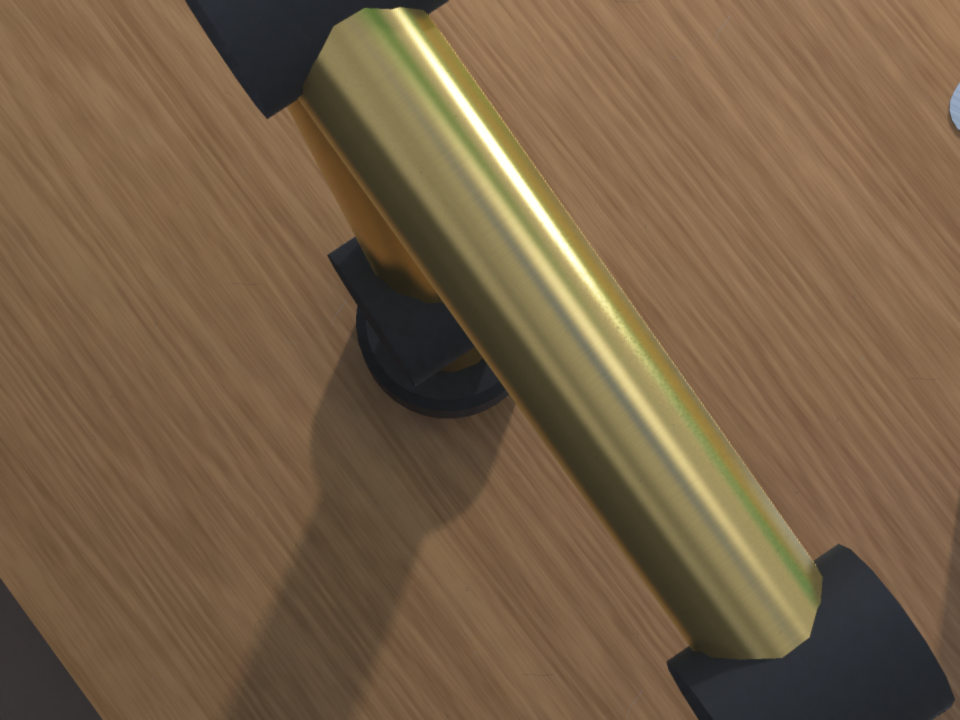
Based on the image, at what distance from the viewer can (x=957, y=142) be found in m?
0.890

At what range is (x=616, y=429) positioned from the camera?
57.5 cm

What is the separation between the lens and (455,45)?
895 millimetres

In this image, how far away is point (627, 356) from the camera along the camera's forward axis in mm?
576

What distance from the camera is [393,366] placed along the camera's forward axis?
84.3cm

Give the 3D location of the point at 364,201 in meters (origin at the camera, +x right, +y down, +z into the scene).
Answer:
(-0.034, -0.047, 0.654)

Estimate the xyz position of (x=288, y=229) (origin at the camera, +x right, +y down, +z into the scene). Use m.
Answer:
(-0.077, -0.053, 0.885)

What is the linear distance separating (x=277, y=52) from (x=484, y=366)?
302 mm

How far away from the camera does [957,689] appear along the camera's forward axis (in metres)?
0.862

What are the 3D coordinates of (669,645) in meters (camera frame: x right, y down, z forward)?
(0.075, 0.112, 0.864)

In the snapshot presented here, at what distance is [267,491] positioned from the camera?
0.871 metres

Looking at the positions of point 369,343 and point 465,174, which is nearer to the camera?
point 465,174

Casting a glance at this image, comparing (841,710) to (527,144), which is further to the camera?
(527,144)

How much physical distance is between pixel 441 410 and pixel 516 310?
0.905ft

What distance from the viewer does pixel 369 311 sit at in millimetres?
714

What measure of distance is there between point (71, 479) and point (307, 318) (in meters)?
0.113

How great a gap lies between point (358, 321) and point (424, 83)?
29.1cm

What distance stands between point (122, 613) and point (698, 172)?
0.951 feet

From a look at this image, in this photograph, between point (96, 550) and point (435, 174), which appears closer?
point (435, 174)

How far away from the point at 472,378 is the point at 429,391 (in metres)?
0.017

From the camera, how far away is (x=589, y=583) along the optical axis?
867 millimetres
